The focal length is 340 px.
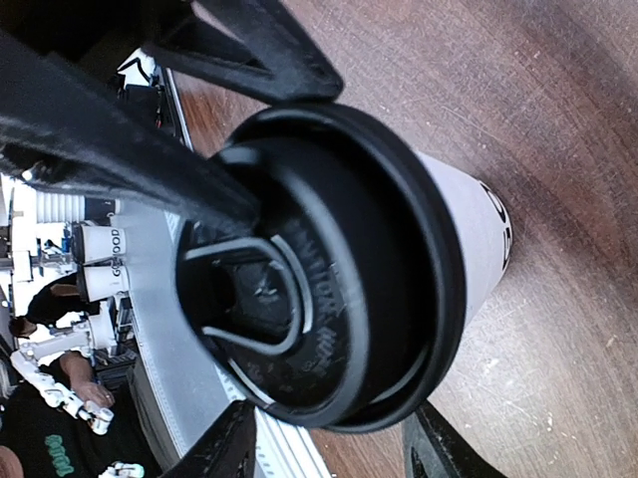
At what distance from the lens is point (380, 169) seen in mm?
63

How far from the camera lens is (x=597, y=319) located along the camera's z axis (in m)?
0.116

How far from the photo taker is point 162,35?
8.5cm

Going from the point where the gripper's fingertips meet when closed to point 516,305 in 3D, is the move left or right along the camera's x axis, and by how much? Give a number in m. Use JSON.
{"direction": "right", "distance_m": 0.093}

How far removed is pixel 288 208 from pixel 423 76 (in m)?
0.151

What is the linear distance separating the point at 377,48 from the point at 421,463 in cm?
21.5

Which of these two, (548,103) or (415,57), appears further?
(415,57)

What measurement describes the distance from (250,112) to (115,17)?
22.0 cm

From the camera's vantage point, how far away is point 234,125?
311 mm

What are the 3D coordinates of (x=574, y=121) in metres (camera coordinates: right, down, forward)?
(0.113, -0.052, 0.118)

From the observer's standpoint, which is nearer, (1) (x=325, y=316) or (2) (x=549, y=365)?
(1) (x=325, y=316)

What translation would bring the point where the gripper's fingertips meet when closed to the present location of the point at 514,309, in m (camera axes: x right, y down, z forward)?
(0.092, -0.019, 0.054)

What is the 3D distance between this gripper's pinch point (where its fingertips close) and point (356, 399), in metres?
0.041

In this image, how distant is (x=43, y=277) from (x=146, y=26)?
12.088ft

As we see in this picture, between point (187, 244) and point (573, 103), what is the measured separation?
0.165 meters

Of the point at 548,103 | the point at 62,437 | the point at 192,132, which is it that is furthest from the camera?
the point at 62,437

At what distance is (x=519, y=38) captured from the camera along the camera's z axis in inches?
5.06

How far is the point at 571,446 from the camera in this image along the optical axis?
11.9 centimetres

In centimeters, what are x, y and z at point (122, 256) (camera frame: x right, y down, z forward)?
(-47.1, 4.6, 69.4)

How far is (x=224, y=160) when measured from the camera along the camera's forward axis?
7.2 cm

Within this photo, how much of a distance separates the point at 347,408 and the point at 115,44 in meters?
0.123

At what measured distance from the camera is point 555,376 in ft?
0.424

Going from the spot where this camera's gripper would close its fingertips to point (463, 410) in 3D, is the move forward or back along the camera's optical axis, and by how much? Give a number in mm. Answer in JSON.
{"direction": "forward", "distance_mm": 74}

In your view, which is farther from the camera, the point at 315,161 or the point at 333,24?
the point at 333,24

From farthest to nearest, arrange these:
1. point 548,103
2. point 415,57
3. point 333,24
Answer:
point 333,24
point 415,57
point 548,103

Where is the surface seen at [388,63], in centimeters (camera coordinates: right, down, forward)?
(3.9, -10.6, 18.6)

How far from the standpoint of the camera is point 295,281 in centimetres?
6.6
